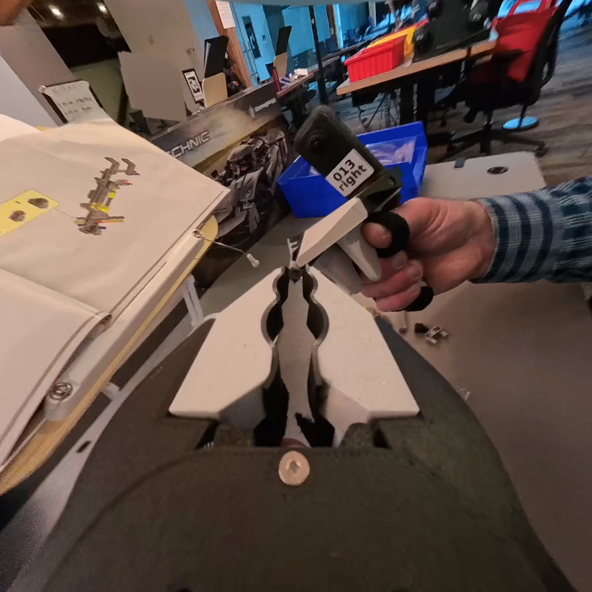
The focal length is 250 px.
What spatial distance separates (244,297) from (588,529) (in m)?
0.290

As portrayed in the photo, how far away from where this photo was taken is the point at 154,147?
0.350 metres

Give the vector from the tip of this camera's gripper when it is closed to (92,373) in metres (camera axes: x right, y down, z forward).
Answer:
(-0.151, 0.073, 0.032)

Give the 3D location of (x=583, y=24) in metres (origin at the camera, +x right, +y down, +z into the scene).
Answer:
(4.046, -3.816, 3.491)

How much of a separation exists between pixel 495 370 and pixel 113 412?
505mm

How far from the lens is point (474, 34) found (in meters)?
1.149

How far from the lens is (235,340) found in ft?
0.277

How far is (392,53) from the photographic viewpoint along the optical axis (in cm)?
129.5

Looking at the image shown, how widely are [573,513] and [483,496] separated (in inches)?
9.65

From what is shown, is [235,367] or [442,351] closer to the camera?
[235,367]

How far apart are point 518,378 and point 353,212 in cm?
24.9

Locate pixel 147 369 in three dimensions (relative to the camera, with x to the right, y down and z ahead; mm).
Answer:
(-247, 123, 413)

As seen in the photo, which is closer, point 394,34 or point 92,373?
point 92,373

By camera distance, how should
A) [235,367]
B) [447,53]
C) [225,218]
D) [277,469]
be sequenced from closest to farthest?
[277,469]
[235,367]
[225,218]
[447,53]

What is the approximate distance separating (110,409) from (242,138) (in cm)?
53.5

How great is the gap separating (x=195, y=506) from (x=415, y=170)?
0.617 meters

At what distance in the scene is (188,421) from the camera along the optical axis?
0.062 meters

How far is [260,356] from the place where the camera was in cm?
7.9

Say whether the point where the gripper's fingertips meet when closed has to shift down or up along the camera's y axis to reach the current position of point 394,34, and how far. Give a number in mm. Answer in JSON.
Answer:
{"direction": "up", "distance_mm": 1918}

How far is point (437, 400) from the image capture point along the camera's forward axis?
0.066 metres

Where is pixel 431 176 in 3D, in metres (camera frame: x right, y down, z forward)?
(0.316, -0.279, 0.579)

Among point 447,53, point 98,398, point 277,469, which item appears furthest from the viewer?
point 447,53

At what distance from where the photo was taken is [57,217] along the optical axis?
0.235 metres

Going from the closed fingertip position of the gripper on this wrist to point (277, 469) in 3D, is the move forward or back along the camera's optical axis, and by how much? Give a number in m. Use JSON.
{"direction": "back", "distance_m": 0.102}

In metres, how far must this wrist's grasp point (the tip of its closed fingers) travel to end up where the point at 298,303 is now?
0.269

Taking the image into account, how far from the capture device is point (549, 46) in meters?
1.423
